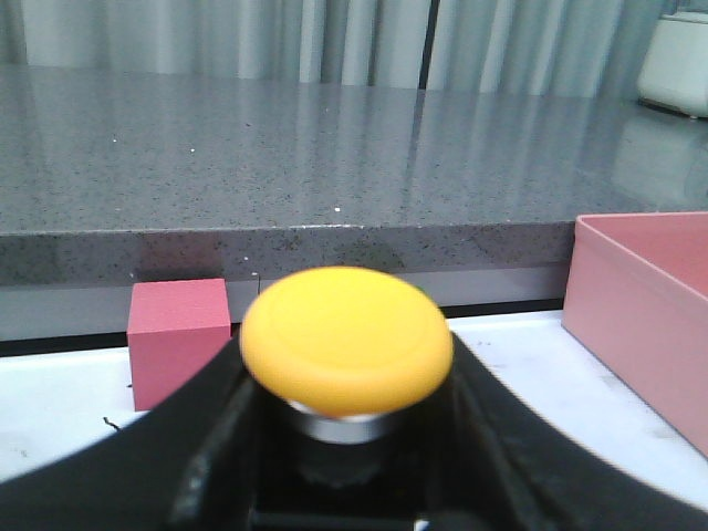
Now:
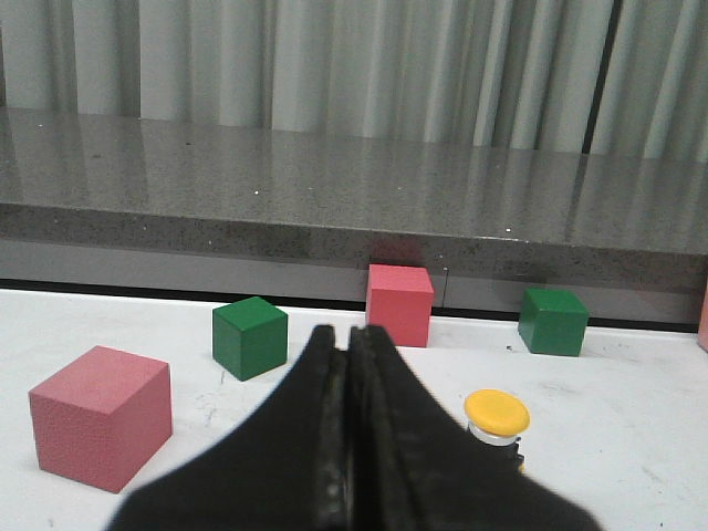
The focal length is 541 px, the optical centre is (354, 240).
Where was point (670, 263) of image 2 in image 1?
[532, 236]
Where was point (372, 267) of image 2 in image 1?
[137, 288]
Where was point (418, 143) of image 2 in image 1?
[229, 80]
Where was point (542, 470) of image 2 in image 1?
out of view
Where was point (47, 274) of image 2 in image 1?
out of view
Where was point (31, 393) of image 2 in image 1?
out of view
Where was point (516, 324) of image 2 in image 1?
hidden
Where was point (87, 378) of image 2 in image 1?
out of view
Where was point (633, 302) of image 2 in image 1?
[491, 285]
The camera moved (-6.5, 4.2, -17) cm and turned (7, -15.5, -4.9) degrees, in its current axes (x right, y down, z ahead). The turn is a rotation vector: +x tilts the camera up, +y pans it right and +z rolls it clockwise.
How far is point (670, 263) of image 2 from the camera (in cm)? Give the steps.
Match in image 1: (532, 236)
Lens distortion: small
Corrected for the turn = (532, 236) rotated by (-7, 15.5, 4.9) degrees = (714, 331)
Parallax in y = 331 − 263 = 68 px
Pixels from centre = 331 − 240 = 91 px
Depth = (focal length × move down − pixels from centre × move ahead) ÷ parallax = (541 × 4.2 − 91 × (-17)) ÷ 68 = (2272.2 − (-1547)) ÷ 68 = 3819.2 ÷ 68 = 56.2 cm
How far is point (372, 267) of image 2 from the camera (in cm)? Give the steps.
Match in image 1: (137, 288)
Lens distortion: small
Corrected for the turn = (137, 288) rotated by (-7, 15.5, 4.9) degrees = (286, 339)
Parallax in x = 286 − 372 = -86 px
Pixels from centre = 286 − 354 = -68 px
Depth = (focal length × move right − pixels from centre × move ahead) ÷ parallax = (541 × (-6.5) − (-68) × (-17)) ÷ (-86) = (-3516.5 − 1156) ÷ (-86) = -4672.5 ÷ (-86) = 54.3 cm
